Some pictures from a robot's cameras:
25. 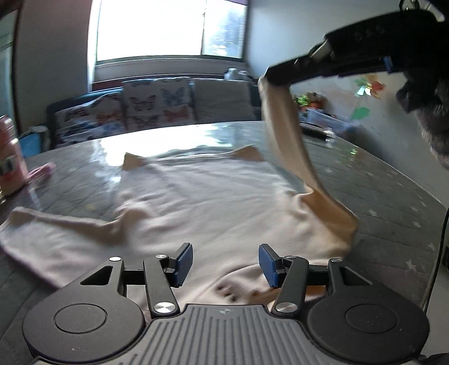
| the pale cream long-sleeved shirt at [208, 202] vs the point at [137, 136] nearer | The pale cream long-sleeved shirt at [208, 202] |
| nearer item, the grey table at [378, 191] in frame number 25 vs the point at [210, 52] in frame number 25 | The grey table at [378, 191] in frame number 25 |
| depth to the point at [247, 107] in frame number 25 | 2.0 m |
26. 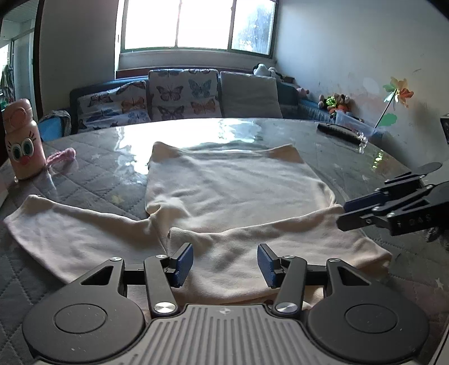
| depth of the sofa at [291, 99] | 2.0 m |
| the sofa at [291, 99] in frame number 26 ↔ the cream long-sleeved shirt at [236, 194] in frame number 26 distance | 2.2 m |
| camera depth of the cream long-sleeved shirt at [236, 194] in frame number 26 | 0.3 m |
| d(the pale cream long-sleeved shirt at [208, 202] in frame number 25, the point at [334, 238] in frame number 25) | 0.2 m |
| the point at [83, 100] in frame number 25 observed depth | 1.3 m |
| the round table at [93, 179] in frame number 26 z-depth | 0.3 m |
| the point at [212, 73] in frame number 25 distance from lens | 2.5 m |
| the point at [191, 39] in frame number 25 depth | 2.2 m |
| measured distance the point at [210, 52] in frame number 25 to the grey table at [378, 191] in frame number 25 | 2.9 m |
